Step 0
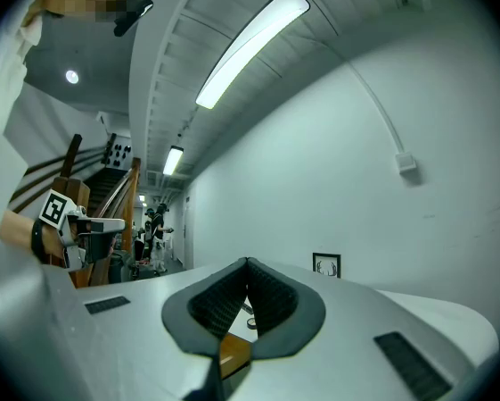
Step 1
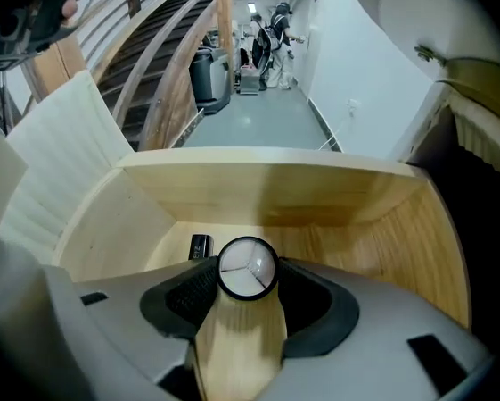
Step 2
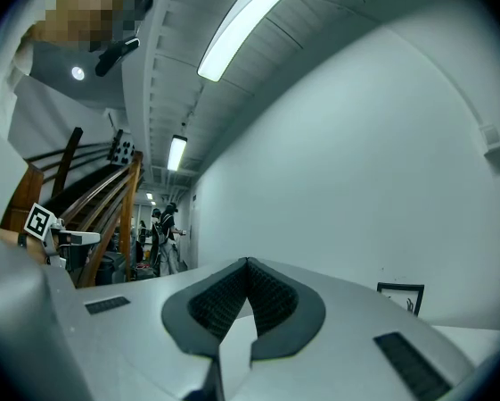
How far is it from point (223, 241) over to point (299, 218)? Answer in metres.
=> 1.03
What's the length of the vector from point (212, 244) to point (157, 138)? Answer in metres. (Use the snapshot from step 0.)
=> 2.07
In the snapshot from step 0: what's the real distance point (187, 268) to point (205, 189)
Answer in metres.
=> 2.10
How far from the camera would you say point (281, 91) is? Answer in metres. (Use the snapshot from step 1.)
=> 1.93
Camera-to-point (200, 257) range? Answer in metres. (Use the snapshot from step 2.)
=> 2.28
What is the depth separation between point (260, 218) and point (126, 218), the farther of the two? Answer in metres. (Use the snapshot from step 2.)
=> 0.71
